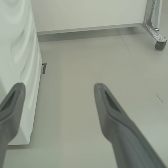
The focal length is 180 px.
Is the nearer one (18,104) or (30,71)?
(18,104)

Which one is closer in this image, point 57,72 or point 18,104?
point 18,104

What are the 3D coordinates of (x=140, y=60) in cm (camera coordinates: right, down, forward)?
(26.3, -11.5, 91.6)

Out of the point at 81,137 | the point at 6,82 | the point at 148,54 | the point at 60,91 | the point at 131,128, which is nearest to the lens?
the point at 131,128

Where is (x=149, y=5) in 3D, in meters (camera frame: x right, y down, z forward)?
(0.340, -0.416, 1.016)

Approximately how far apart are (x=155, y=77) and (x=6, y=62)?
649 millimetres

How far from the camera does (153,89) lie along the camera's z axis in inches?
29.51

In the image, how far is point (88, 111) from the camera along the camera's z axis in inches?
25.88

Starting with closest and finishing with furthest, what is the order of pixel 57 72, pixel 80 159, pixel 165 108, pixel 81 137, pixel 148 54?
pixel 80 159 < pixel 81 137 < pixel 165 108 < pixel 57 72 < pixel 148 54

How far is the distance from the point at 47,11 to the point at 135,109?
67.8 centimetres

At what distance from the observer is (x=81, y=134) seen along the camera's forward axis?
0.581 meters

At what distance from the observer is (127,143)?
7.4 centimetres

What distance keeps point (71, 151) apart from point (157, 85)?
1.475ft

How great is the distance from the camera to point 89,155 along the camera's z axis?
524mm

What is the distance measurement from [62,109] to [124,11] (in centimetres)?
67.0

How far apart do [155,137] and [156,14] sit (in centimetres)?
73.8

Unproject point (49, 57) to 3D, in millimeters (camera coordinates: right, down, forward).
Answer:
(-198, -151, 965)

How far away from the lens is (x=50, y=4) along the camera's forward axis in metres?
0.924

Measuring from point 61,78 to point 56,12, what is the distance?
1.308ft

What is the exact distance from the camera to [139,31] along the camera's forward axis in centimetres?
116.3

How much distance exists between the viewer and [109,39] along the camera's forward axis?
1.092 m

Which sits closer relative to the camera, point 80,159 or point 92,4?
point 80,159

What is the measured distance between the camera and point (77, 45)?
105.2 centimetres
